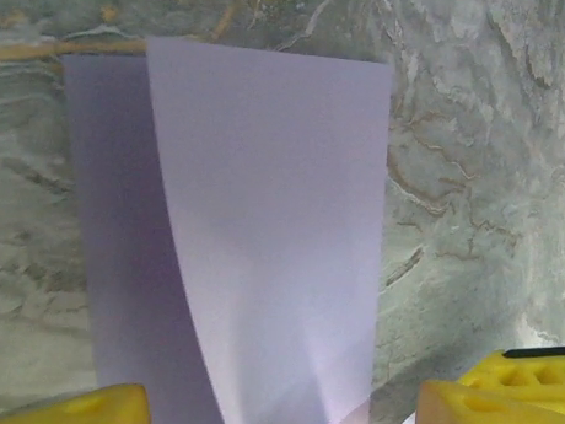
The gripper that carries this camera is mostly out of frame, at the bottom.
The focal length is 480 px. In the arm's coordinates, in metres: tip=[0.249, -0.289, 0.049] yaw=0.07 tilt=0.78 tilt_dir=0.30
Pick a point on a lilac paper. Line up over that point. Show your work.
Lilac paper: pixel (274, 138)
Where the gripper would land: (184, 345)
Error right in the picture ≈ 0.027 m
Error up in the picture ≈ 0.047 m
Picture right, in the arm's axes = (cos(yaw), sin(yaw)) = (cos(0.07), sin(0.07)) = (0.998, 0.070)
Picture up, in the arm's axes = (-sin(yaw), cos(yaw)) = (-0.070, 0.998)
Move = error right * picture right + error up * picture up = 0.027 * (0.998, 0.070) + 0.047 * (-0.070, 0.998) = (0.024, 0.049) m
Target = tip + move = (0.249, -0.289) + (0.024, 0.049) = (0.273, -0.240) m
Length of the move = sqrt(0.024^2 + 0.049^2) = 0.055 m
Lined up already (within 0.02 m)? 0.055 >= 0.02, so no
